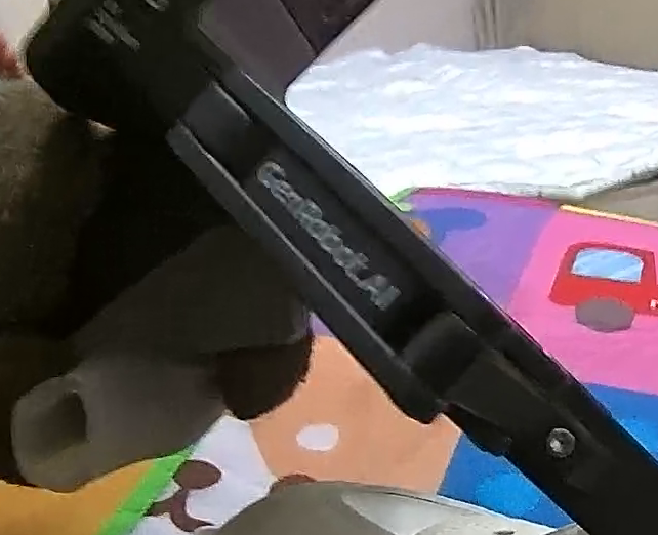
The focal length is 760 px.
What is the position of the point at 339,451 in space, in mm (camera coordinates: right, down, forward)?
(4, 77, 317)

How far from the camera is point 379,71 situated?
67.75 inches

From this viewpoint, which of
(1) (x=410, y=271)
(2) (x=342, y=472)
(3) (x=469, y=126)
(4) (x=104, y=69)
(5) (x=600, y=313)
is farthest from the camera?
(3) (x=469, y=126)

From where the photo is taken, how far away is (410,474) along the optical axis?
0.982ft

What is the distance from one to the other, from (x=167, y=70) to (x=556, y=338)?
0.25 metres

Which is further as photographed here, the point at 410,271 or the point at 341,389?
the point at 341,389

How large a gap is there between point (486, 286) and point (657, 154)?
0.49 metres

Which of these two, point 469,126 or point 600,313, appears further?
point 469,126

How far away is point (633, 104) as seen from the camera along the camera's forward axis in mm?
1163

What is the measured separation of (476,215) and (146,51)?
1.121 feet

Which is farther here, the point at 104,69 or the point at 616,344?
the point at 616,344

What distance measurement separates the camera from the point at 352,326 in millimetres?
118

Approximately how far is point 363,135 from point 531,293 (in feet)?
2.14

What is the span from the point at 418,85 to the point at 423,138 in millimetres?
500

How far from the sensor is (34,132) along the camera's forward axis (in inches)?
7.26

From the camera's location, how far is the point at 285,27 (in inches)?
7.87

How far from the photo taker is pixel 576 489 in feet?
0.42

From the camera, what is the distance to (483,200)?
506 mm

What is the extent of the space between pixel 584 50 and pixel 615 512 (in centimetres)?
197.7

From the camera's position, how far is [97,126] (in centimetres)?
18.9

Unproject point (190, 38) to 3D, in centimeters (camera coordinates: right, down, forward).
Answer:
(-3.2, -5.0, 16.0)

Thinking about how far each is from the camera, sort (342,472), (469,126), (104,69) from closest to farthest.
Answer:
1. (104,69)
2. (342,472)
3. (469,126)

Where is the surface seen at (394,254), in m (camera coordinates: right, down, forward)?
(0.010, -0.002, 0.118)
